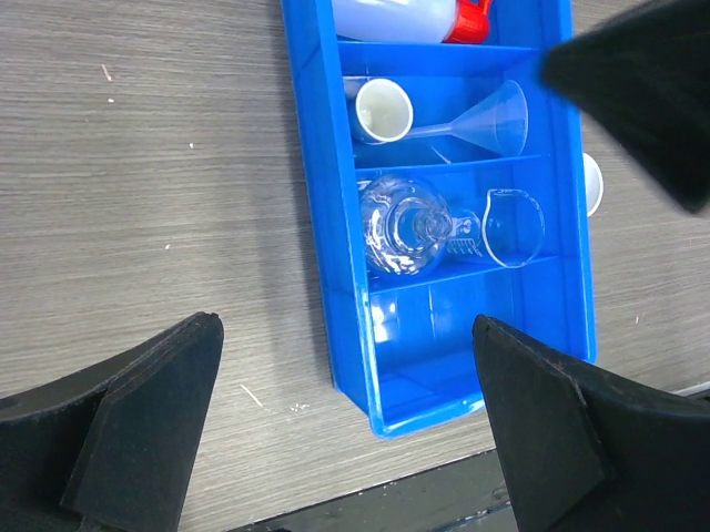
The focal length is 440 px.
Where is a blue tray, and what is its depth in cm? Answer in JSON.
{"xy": [401, 348], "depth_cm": 37.0}
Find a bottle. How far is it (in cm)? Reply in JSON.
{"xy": [385, 21], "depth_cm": 30.2}
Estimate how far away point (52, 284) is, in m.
0.276
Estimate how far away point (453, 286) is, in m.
0.387
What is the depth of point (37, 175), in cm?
27.0
